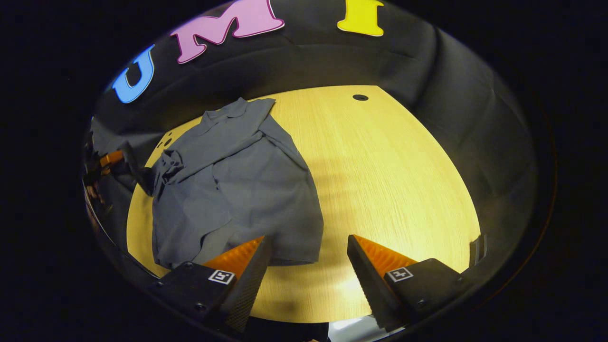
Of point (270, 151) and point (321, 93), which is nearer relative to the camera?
point (270, 151)

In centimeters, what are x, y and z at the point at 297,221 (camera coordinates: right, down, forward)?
(-1.2, 8.0, 22.0)

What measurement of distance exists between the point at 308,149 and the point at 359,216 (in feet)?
0.612

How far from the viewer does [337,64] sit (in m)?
0.398

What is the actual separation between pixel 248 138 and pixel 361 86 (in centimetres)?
51.9

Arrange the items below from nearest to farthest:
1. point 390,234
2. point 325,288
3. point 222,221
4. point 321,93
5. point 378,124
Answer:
point 325,288 → point 390,234 → point 222,221 → point 378,124 → point 321,93

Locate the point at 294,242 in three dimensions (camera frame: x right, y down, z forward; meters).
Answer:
(-0.015, 0.112, 0.201)

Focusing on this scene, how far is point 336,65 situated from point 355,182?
1.580 ft

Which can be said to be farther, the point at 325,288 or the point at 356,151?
the point at 356,151

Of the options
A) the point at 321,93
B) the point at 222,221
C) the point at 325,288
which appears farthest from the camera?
the point at 321,93

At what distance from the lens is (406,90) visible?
46.2 centimetres

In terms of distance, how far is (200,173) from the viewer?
0.307m

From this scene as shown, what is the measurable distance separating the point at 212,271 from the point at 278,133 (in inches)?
13.13

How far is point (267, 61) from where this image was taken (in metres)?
0.354

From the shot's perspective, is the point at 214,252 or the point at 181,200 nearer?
the point at 214,252

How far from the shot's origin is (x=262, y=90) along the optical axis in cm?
48.6

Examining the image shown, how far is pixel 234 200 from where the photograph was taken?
248 mm

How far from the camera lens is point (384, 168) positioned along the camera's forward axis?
0.877 ft

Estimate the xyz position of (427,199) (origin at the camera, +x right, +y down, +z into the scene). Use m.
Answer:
(0.229, 0.052, 0.213)

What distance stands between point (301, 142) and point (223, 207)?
0.225m

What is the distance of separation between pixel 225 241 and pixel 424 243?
1.093 feet

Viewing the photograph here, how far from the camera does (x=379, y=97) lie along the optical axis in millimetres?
436

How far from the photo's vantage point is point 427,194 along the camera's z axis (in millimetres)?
219
